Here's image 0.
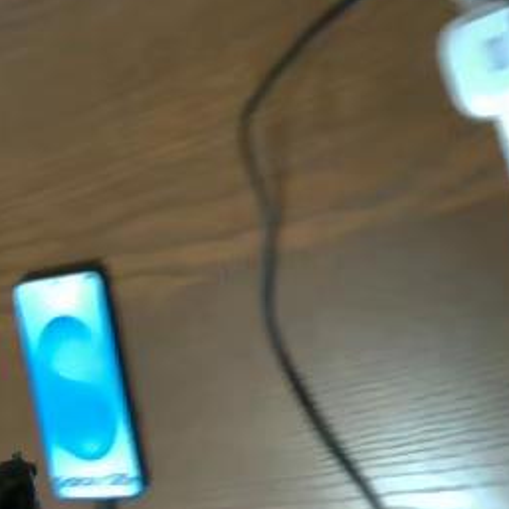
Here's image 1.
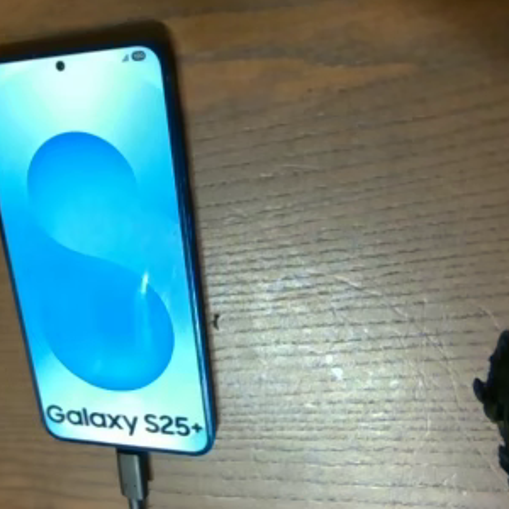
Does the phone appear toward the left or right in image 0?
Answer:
left
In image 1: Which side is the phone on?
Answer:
left
